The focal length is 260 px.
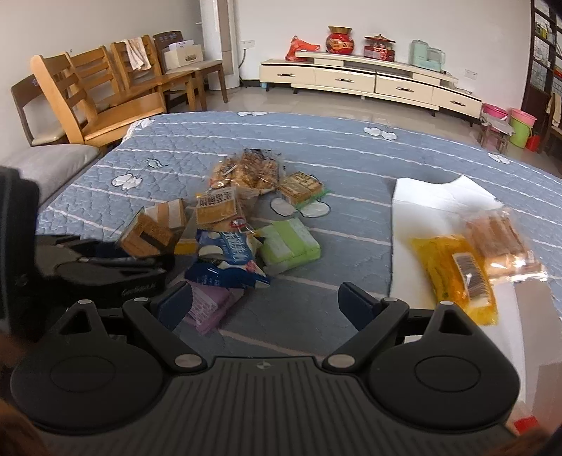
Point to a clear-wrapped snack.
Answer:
(501, 242)

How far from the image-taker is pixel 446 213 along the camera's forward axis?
0.894ft

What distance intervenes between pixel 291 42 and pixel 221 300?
9.359 ft

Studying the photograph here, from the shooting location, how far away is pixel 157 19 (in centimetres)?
170.7

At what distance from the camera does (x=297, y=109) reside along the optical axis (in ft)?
6.85

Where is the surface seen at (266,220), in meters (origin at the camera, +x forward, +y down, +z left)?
(0.292, -0.001, 0.001)

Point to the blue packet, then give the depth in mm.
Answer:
(225, 256), 190 mm

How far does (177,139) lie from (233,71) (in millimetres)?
2550

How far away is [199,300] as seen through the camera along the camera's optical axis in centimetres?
19.5

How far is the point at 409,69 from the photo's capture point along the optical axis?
6.081 ft

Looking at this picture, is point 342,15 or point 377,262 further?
point 342,15

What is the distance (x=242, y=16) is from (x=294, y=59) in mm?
810

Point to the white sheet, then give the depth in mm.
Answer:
(432, 200), 282 mm

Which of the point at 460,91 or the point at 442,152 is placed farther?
the point at 460,91

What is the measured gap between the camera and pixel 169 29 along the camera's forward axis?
187.5cm

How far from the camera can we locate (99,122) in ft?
3.02

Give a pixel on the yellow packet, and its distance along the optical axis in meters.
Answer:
(457, 272), 0.167 meters

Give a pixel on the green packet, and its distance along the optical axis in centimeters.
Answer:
(290, 244), 23.8 centimeters

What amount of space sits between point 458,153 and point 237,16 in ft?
9.44

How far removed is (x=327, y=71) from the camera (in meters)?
2.15

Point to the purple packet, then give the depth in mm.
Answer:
[207, 307], 191 mm

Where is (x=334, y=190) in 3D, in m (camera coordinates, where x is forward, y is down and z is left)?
(0.328, -0.040, -0.087)

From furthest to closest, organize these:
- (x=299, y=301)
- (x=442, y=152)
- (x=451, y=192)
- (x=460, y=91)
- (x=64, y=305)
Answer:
(x=460, y=91) > (x=442, y=152) > (x=451, y=192) > (x=299, y=301) > (x=64, y=305)
